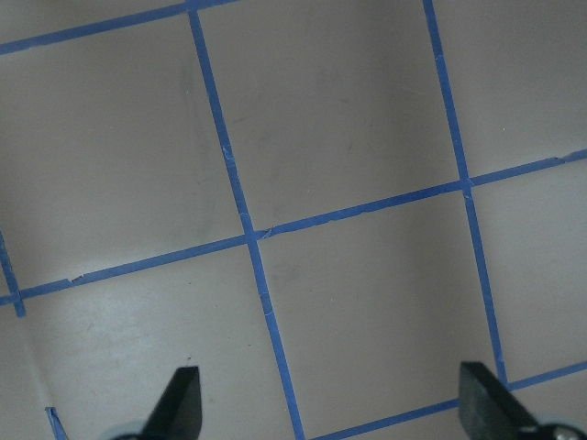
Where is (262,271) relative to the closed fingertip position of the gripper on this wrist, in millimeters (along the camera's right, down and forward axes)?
(-46, -3, 290)

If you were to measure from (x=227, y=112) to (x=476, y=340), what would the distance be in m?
0.368

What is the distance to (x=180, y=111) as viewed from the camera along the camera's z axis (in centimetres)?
43.0

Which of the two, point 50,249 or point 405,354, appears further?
point 405,354

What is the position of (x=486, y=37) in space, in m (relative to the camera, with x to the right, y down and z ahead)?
(0.201, -0.193, 0.447)

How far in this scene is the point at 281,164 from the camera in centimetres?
44.3

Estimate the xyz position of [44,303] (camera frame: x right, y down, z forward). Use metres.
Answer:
(-0.257, 0.086, 0.436)

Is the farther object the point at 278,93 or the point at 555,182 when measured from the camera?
the point at 555,182

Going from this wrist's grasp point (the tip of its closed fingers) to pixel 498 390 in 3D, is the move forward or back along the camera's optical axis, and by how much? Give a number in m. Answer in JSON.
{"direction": "back", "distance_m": 0.037}

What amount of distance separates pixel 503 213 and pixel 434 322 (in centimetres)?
14.1

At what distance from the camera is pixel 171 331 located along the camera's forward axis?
0.448 metres

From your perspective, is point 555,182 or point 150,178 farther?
point 555,182

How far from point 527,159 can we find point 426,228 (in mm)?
133

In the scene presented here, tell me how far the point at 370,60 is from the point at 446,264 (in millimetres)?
232

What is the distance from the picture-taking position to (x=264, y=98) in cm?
43.5

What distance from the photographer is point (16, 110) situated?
1.371ft

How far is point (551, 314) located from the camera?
0.481 m

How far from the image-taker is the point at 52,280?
434 millimetres

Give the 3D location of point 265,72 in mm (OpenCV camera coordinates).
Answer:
(-30, -150, 433)

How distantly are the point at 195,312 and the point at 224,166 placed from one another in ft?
0.511

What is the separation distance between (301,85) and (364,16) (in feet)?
0.313

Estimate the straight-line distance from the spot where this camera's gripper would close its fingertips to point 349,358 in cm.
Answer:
32.4

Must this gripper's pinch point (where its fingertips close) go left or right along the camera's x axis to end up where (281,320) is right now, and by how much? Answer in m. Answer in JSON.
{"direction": "left", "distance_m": 0.027}

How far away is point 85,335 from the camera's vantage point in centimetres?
44.1

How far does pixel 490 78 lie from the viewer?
45.1 centimetres
